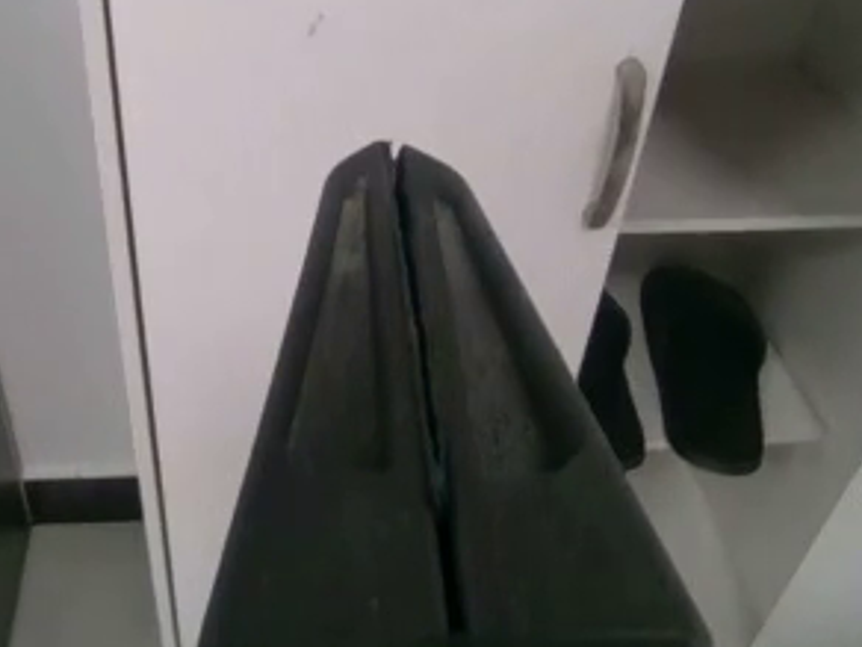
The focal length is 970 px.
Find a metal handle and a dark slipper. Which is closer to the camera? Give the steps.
Metal handle: at (630, 75), depth ≈ 47.3 cm
Dark slipper: at (704, 326), depth ≈ 80.8 cm
Compare the depths: 47.3 < 80.8
Closer to the camera: metal handle
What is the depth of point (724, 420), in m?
0.739
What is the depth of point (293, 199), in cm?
50.1
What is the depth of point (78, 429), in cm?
105.5
